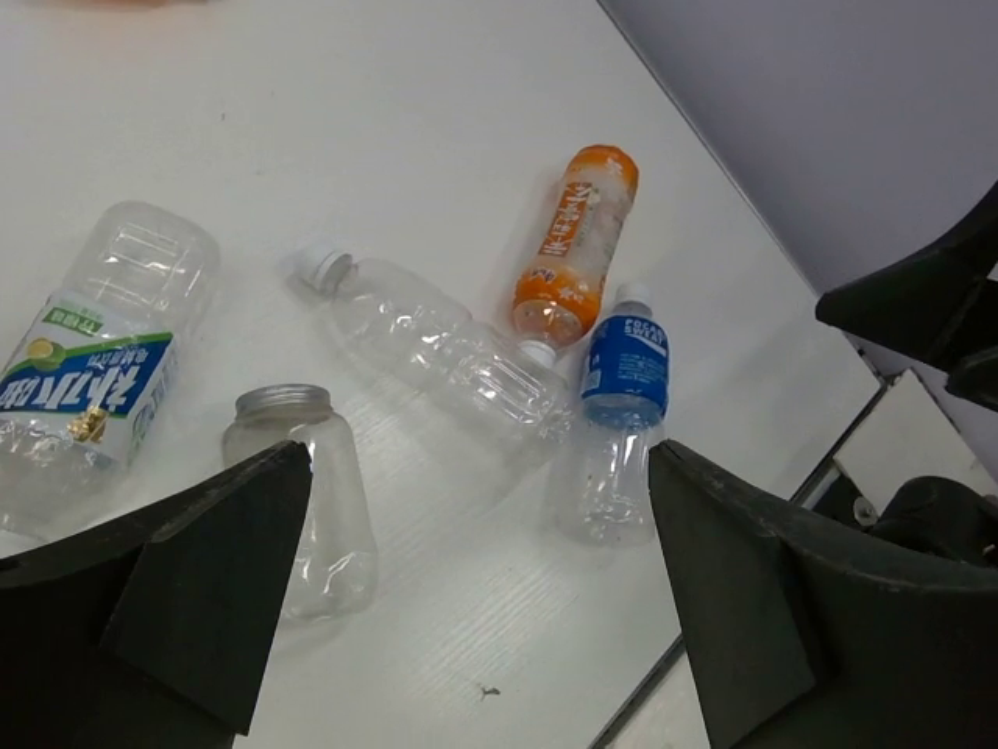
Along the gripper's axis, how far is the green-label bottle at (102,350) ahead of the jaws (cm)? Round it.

I'd say 12 cm.

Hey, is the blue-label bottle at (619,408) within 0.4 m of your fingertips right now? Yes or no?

yes

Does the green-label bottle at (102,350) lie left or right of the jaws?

Left!

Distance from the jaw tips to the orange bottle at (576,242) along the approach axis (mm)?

About 290 mm.

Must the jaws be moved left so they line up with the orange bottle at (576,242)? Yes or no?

no

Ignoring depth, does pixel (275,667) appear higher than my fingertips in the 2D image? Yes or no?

No.

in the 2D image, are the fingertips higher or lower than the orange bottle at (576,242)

In the 2D image, the fingertips appear lower than the orange bottle at (576,242).

